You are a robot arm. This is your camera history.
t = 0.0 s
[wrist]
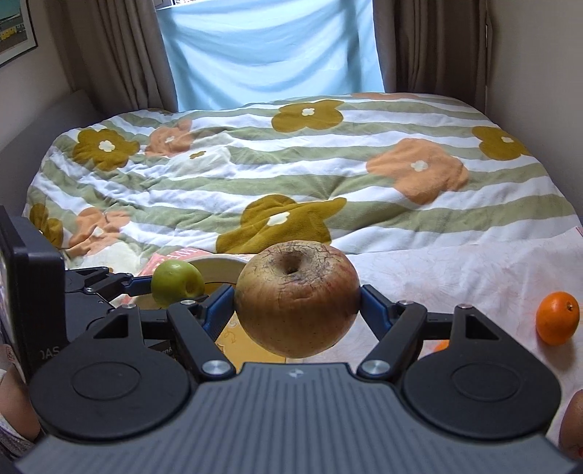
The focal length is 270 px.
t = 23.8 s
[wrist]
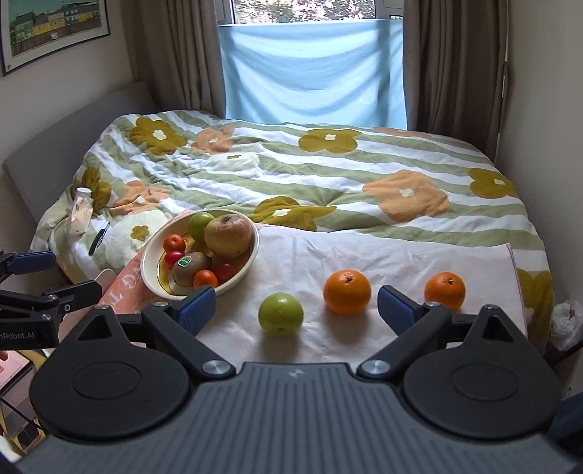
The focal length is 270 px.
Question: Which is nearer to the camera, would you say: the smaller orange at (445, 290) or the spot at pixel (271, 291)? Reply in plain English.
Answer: The smaller orange at (445, 290), it seems.

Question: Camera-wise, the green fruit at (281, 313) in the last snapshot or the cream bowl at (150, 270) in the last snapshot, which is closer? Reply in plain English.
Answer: I'd say the green fruit.

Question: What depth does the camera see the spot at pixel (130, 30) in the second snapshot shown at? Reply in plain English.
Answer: Looks like 117.3 centimeters.

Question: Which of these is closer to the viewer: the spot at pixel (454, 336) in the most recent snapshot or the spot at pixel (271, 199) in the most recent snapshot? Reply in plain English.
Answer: Looks like the spot at pixel (454, 336) in the most recent snapshot.

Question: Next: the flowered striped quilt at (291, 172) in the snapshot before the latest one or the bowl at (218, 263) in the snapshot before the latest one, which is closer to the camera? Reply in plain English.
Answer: That's the bowl.

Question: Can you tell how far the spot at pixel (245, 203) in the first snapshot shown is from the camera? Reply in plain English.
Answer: 68.8 centimeters, roughly.

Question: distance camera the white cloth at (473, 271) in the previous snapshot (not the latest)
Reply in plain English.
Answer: Approximately 25.5 centimeters.

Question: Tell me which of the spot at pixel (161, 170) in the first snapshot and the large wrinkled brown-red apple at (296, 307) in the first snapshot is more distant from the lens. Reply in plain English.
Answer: The spot at pixel (161, 170) in the first snapshot is more distant.

